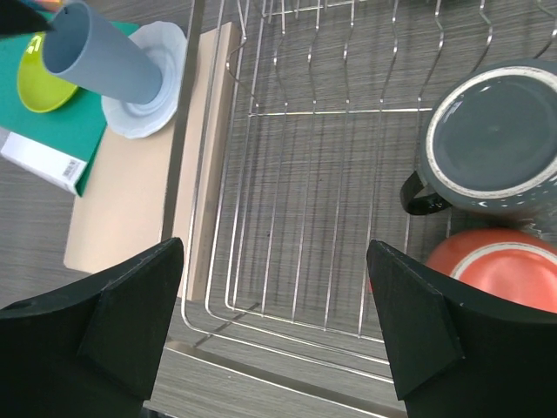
### Does steering the gripper right carry it away from the orange handled mug seen at (507, 263)? Write 1 for yes and 0 for no.
0

### With the orange handled mug seen at (507, 263) as the reference, is the dark grey mug seen at (488, 145) down or up on screen?
up

### Relative to the dark grey mug seen at (488, 145), is the gripper positioned on the left or the right in this image?
left

